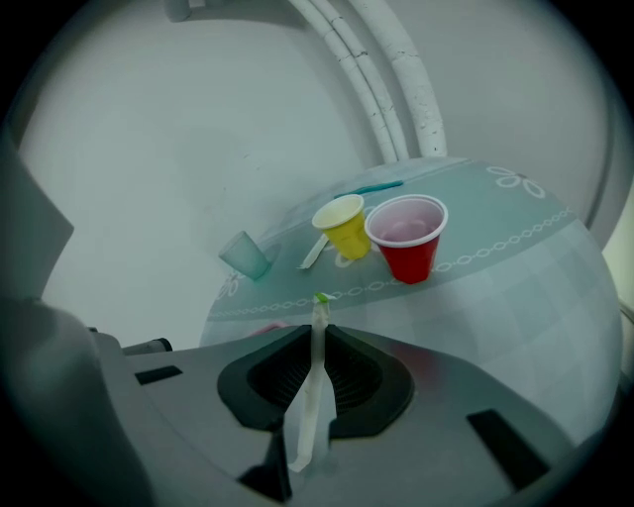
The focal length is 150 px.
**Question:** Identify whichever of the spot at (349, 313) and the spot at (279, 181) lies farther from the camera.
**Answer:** spot at (279, 181)

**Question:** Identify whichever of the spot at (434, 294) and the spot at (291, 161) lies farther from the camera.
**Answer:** spot at (291, 161)

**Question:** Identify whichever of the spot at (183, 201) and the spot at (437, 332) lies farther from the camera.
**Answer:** spot at (183, 201)

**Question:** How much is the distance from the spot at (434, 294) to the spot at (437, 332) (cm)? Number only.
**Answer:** 4.0

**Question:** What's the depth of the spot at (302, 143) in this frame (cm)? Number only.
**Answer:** 61.3

